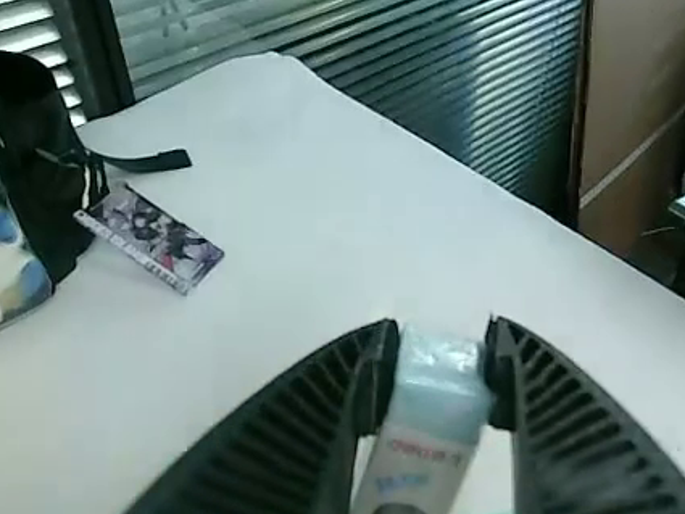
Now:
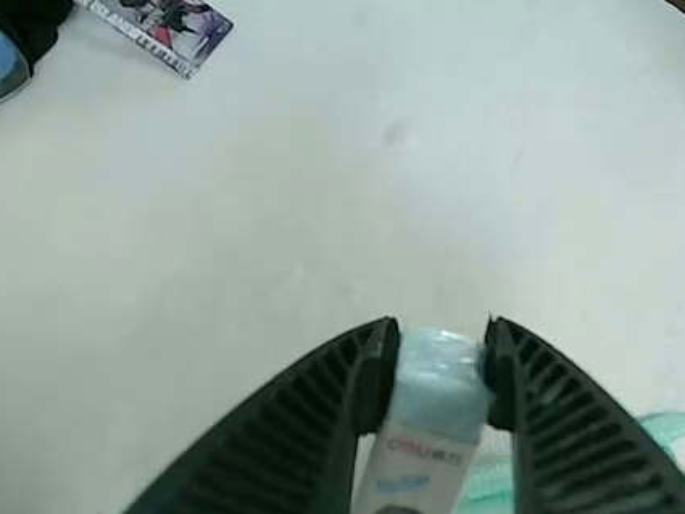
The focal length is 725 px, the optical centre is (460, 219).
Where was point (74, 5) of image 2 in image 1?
[95, 239]
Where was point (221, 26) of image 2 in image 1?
[214, 254]
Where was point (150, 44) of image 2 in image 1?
[156, 268]
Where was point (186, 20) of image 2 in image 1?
[186, 249]
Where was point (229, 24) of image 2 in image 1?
[221, 253]
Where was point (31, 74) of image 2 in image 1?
[52, 294]
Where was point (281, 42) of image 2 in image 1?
[265, 267]
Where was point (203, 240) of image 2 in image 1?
[192, 429]
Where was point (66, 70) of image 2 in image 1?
[82, 291]
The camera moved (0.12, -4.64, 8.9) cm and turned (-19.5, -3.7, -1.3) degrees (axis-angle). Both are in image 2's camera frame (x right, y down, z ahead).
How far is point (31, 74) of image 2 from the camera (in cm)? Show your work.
In image 1: (52, 294)
Lens distortion: small
With the camera's turn undone = (52, 294) rotated by (19.5, 3.7, 1.3) degrees = (104, 36)
Disparity in x = 104 − 31 = 73 px
Pixels from centre = 104 − 460 = -356 px
Depth = (focal length × move right − pixels from centre × move ahead) / disparity = (725 × 0.12 − (-356) × 8.9) / 73 = (87 − (-3168.4)) / 73 = 3255.4 / 73 = 44.6 cm
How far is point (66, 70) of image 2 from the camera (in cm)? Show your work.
In image 1: (82, 291)
Lens distortion: small
With the camera's turn undone = (82, 291) rotated by (19.5, 3.7, 1.3) degrees = (132, 34)
Disparity in x = 132 − 66 = 66 px
Pixels from centre = 132 − 460 = -328 px
Depth = (focal length × move right − pixels from centre × move ahead) / disparity = (725 × 0.12 − (-328) × 8.9) / 66 = (87 − (-2919.2)) / 66 = 3006.2 / 66 = 45.5 cm
